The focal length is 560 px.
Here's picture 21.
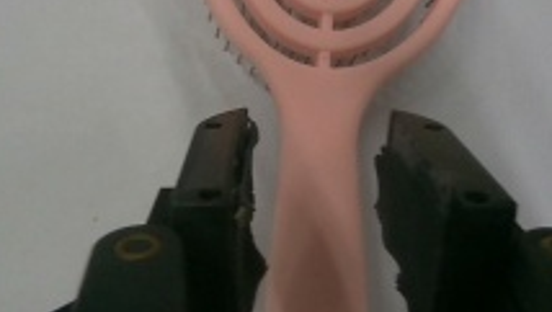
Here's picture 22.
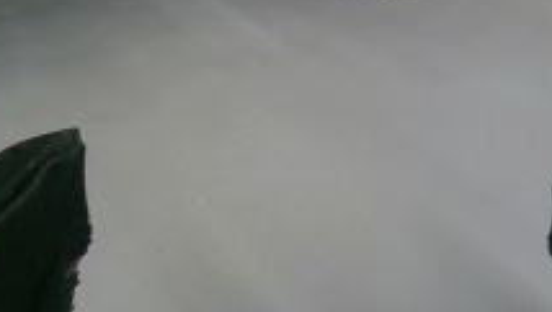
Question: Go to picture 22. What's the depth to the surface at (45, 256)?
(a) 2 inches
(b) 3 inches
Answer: (b)

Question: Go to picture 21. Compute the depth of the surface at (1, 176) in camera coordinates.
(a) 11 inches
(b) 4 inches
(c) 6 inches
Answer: (c)

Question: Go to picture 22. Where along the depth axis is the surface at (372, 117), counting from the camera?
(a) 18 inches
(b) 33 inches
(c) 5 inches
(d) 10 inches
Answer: (d)

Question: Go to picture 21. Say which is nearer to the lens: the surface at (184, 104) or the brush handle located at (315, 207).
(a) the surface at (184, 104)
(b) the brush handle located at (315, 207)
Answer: (b)

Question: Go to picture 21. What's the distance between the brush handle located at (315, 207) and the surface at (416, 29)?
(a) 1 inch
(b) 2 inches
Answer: (b)

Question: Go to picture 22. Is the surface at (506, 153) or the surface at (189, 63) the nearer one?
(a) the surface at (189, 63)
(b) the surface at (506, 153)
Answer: (b)

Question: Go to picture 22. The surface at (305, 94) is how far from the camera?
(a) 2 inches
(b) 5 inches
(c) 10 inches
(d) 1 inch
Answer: (c)

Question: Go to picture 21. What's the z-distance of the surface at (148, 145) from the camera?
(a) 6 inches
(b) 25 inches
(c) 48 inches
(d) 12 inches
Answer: (a)

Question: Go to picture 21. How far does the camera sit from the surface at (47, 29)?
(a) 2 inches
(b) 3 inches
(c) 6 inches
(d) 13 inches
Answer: (c)

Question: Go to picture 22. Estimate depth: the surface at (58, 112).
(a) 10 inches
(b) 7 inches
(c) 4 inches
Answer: (a)

